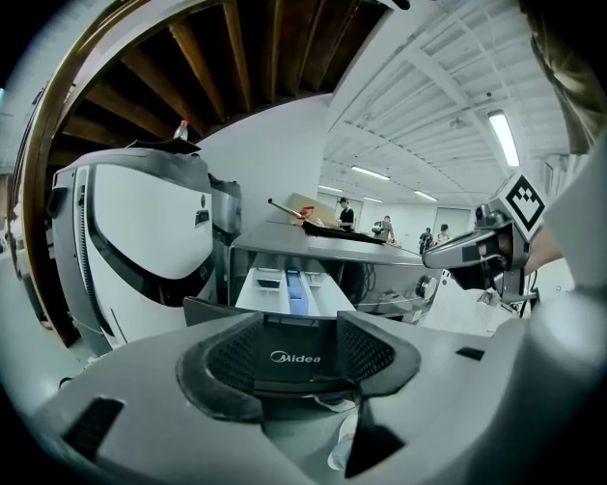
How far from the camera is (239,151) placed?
1.322m

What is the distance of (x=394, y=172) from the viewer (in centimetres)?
334.5

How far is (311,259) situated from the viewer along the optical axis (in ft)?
0.837

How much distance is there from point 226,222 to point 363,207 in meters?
5.091

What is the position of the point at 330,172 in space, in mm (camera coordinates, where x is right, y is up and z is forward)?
(809, 2107, 4060)

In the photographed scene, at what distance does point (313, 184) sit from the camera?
1.631 meters

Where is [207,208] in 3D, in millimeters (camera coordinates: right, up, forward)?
(-420, 149, 564)

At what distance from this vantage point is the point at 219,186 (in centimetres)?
93.1

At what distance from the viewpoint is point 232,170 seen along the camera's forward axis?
1361 millimetres

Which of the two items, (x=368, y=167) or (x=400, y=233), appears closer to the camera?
(x=368, y=167)

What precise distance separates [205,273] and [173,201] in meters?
0.354

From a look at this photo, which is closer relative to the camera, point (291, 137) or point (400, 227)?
point (291, 137)

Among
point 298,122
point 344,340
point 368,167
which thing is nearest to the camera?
point 344,340

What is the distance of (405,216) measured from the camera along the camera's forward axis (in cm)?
478.4

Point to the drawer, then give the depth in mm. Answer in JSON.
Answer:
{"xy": [281, 290], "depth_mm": 175}

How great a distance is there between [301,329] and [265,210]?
5.221 feet

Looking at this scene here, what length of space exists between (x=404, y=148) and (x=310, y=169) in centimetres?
226.5

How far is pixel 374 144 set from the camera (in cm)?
236.3
